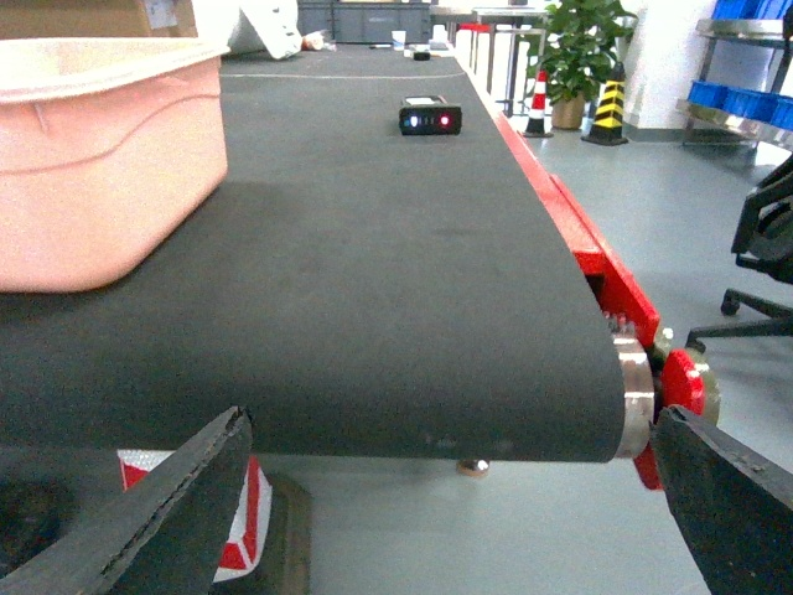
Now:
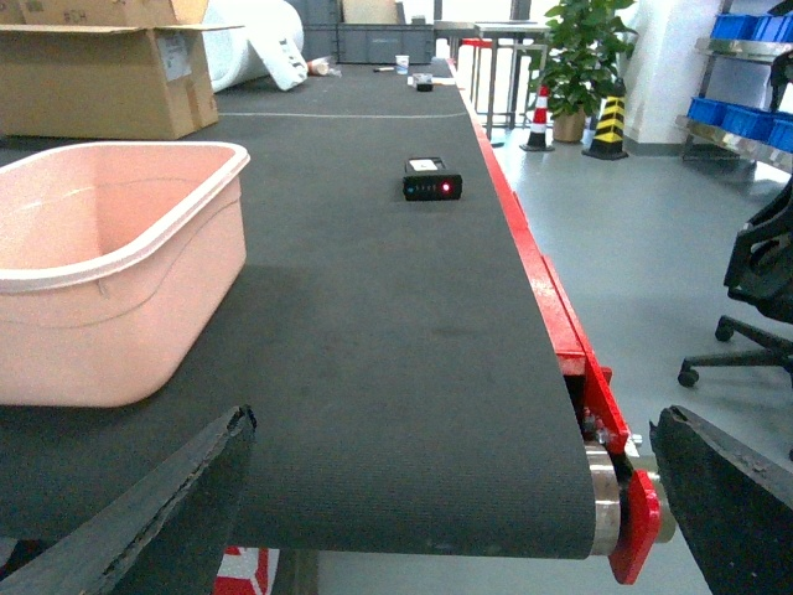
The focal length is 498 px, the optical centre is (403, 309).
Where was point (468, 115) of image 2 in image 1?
[467, 75]
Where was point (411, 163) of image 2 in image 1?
[408, 100]
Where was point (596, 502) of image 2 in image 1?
[625, 392]
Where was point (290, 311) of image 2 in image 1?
[273, 218]
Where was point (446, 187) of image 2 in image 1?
[445, 121]
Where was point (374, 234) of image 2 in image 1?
[368, 160]
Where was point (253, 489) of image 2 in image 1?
[220, 372]
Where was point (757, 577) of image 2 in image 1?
on the gripper
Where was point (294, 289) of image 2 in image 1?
[278, 200]
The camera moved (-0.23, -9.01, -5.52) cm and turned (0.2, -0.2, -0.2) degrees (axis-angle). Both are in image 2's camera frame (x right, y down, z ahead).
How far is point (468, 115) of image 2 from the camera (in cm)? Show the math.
Same point in image 1: (467, 75)
Lens distortion: small
With the camera's turn undone = (467, 75) rotated by (-0.2, 0.2, 0.2) degrees = (469, 77)
Parallax in y = 77 - 115 = -38 px
Pixels from centre = 77 - 309 = -232 px
Depth = (focal length × move down - pixels from centre × move ahead) / parallax = (498 × (-9.01) - (-232) × (-5.52)) / (-38) = (-4486.98 - 1280.64) / (-38) = -5767.62 / (-38) = 151.8 cm
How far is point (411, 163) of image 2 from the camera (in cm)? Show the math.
Same point in image 1: (408, 100)
Lens distortion: small
With the camera's turn undone = (408, 100) rotated by (-0.2, 0.2, 0.2) degrees = (410, 102)
Parallax in y = 102 - 163 = -61 px
Pixels from centre = 102 - 309 = -207 px
Depth = (focal length × move down - pixels from centre × move ahead) / parallax = (498 × (-9.01) - (-207) × (-5.52)) / (-61) = (-4486.98 - 1142.64) / (-61) = -5629.62 / (-61) = 92.3 cm
